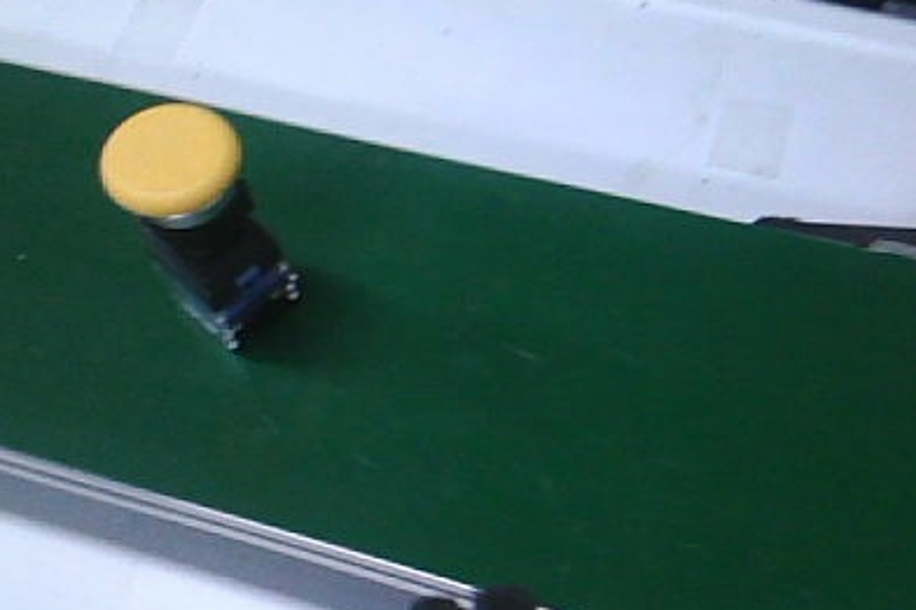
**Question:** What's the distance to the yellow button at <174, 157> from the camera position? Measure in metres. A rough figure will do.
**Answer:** 0.31 m.

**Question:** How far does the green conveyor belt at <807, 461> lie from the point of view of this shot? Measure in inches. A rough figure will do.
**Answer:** 13 in.

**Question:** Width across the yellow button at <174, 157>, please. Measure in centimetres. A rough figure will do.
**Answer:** 4 cm.

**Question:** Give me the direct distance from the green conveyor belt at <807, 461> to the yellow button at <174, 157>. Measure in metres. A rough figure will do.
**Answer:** 0.20 m.

